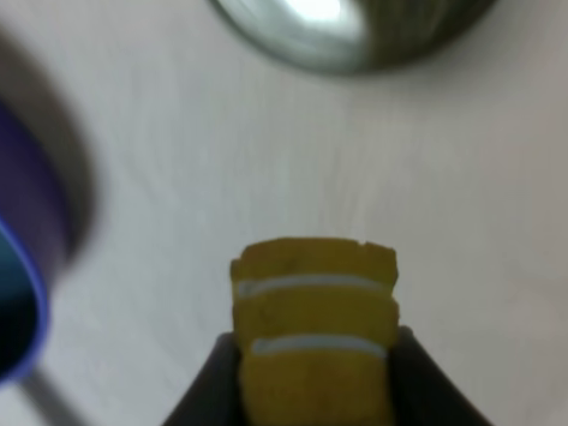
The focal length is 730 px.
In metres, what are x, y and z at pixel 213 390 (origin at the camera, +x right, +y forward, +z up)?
(-0.010, 0.100, -0.024)

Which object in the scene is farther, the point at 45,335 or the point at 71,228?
the point at 71,228

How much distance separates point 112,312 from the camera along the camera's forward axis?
27.9cm

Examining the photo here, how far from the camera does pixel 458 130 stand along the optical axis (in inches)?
8.23

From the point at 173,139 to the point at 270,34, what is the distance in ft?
0.24

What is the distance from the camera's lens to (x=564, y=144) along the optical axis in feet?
0.69

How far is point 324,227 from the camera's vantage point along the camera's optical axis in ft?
0.79

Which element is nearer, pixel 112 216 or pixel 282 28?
pixel 282 28

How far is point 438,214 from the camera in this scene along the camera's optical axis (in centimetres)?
23.4

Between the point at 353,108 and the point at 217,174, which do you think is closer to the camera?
the point at 353,108

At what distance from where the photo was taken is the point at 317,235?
0.798ft

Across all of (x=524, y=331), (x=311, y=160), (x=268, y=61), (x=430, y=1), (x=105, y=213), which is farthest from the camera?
(x=524, y=331)

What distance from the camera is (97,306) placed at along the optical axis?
277mm

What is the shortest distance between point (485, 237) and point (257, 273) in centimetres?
15.3

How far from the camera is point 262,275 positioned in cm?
10.2

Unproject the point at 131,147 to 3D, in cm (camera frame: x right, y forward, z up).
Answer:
(-4.6, 21.9, 2.0)

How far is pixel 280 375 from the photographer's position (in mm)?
93

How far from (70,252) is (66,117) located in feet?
0.20

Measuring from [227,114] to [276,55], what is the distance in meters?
0.06

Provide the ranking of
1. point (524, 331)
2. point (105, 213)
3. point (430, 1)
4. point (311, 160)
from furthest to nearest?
point (524, 331) → point (105, 213) → point (311, 160) → point (430, 1)

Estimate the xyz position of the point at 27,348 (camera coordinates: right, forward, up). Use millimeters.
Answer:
(-83, 237, -44)

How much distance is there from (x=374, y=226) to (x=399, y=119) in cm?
4.4

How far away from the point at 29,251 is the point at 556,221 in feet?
0.53
